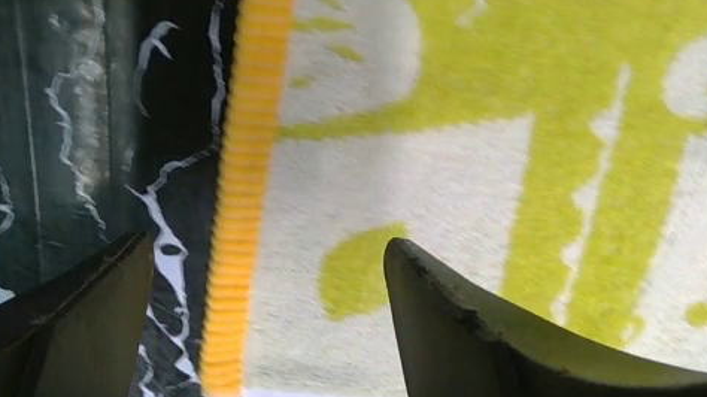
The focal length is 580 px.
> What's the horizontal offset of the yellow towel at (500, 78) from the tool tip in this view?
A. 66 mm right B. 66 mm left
A
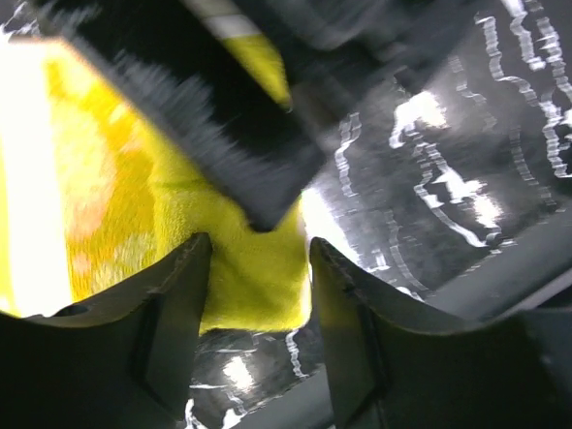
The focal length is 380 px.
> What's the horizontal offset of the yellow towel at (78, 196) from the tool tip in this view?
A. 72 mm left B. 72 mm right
A
